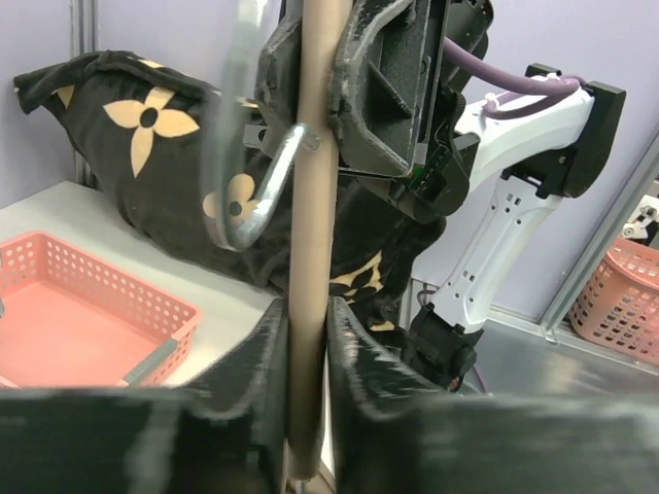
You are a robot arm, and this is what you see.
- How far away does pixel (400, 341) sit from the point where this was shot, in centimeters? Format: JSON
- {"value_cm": 72.8}
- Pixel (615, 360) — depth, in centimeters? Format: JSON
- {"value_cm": 87.0}
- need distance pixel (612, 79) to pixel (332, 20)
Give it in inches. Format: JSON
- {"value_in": 30.2}
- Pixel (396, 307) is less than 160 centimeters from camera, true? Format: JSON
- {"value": true}
